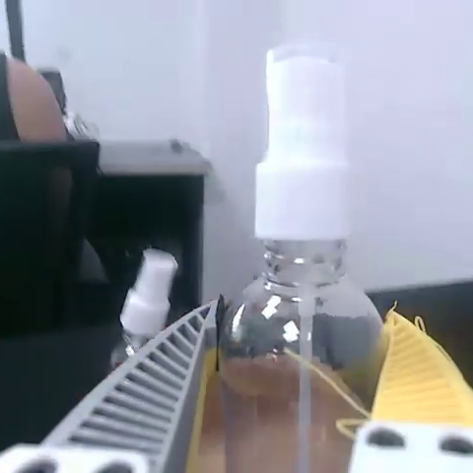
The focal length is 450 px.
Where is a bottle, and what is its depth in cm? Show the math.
Pixel: (147, 305)
Opposite edges: (124, 305), (165, 317)
Span in the image = sqrt((165 - 124)^2 + (317 - 305)^2) = 43 px
True span: about 2.4 cm
Distance from the camera = focal length * true span / span in the image = 450 * 2.4 / 43 = 25.1 cm
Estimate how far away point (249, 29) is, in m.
1.544
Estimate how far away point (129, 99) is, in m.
1.767
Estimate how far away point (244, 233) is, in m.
1.730
